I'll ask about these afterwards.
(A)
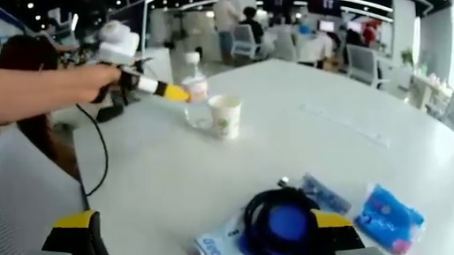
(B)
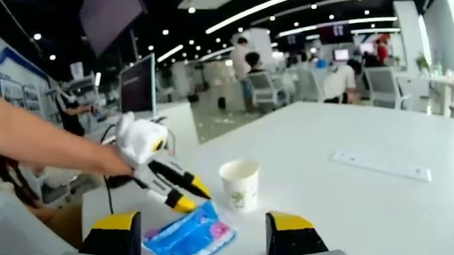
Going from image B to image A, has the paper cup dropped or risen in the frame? Risen.
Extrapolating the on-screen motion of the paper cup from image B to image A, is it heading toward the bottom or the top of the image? The top.
